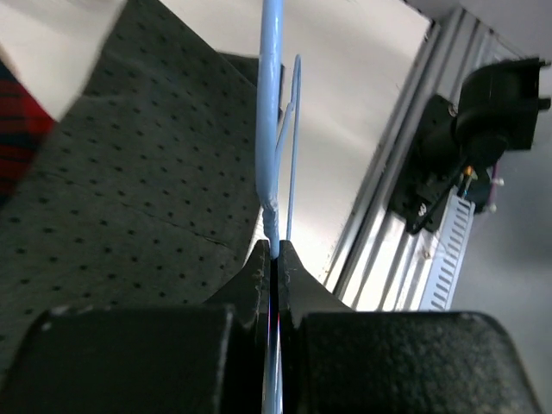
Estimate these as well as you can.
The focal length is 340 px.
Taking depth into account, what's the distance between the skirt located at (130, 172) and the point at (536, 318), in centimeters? 51.4 centimeters
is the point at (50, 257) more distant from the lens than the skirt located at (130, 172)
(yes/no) no
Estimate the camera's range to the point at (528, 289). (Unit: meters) 0.441 meters
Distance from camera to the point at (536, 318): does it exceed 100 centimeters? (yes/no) no
